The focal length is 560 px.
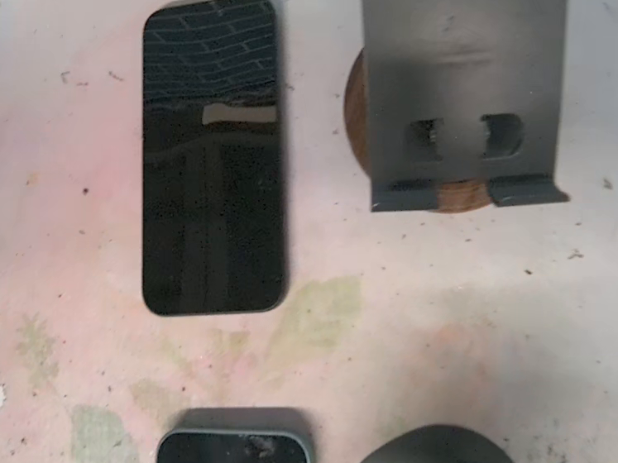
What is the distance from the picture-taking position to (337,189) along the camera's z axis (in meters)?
0.266

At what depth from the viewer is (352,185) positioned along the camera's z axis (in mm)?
265

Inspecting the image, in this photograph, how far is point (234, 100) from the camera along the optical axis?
0.272 m

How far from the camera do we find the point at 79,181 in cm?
29.0

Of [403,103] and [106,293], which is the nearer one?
[403,103]

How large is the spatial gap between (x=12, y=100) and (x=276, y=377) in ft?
0.669

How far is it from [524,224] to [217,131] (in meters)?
0.147

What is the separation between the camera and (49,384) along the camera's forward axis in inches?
11.00

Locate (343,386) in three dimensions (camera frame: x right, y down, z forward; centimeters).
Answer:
(1.5, 6.4, 25.6)

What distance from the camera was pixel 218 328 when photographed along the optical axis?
0.268m

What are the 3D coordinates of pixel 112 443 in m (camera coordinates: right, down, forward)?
(-0.094, 0.094, 0.271)

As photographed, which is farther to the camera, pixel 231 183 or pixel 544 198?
pixel 231 183

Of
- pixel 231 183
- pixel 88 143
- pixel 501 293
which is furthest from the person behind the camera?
pixel 88 143

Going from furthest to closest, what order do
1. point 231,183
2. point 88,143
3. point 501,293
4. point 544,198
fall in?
point 88,143
point 231,183
point 501,293
point 544,198

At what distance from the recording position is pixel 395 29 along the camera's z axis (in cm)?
19.4

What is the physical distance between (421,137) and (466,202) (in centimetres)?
4.3

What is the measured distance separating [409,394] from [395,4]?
152 mm

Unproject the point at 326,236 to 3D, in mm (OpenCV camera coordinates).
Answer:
(8, 2, 264)

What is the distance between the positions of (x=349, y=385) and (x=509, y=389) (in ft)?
0.220

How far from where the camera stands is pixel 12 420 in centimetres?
28.1

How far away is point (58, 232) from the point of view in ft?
0.946

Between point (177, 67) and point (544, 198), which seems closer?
point (544, 198)

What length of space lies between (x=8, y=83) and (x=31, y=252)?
9.3cm
